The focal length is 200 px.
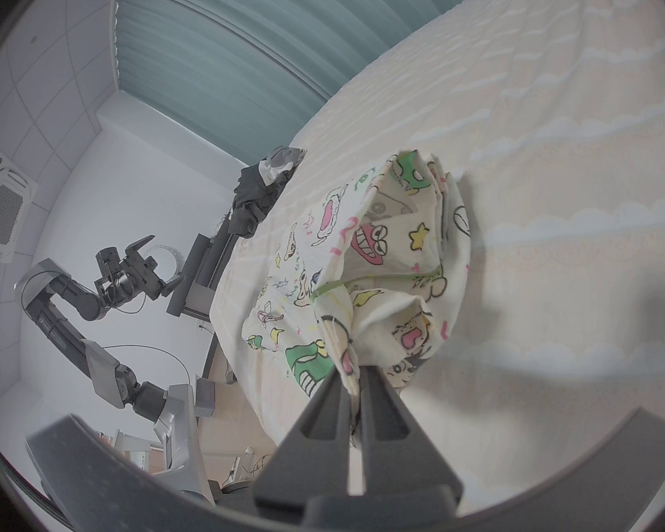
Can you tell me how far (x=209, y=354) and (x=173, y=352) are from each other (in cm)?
49.7

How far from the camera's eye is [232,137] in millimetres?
2076

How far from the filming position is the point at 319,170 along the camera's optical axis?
0.481m

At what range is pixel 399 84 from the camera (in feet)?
1.136

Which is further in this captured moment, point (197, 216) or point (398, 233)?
point (197, 216)

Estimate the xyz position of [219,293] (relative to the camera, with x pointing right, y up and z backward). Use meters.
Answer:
(-0.555, -0.138, -0.941)

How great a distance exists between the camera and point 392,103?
12.72 inches

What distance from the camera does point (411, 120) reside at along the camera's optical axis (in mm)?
247

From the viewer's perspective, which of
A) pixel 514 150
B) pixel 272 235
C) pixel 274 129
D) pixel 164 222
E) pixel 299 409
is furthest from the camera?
pixel 164 222

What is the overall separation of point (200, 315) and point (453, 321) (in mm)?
2969

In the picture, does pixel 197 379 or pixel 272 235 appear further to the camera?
pixel 197 379

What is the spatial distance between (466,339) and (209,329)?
10.178ft

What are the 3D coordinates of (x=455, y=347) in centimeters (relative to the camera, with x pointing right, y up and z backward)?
(7.5, -5.1, -10.8)

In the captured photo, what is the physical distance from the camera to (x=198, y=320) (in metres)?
2.442

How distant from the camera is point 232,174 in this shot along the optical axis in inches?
97.39

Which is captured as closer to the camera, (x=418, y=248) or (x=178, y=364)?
(x=418, y=248)

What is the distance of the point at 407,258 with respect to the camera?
0.400 ft

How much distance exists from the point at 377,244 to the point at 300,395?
0.613 feet

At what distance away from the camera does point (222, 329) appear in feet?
2.086

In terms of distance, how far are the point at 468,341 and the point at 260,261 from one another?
0.527 meters

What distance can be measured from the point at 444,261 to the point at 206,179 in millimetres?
3016

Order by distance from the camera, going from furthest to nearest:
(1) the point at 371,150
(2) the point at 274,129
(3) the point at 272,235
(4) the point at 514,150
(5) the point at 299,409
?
1. (2) the point at 274,129
2. (3) the point at 272,235
3. (1) the point at 371,150
4. (5) the point at 299,409
5. (4) the point at 514,150

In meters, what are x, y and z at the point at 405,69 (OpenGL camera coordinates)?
(0.178, 0.500, -0.366)
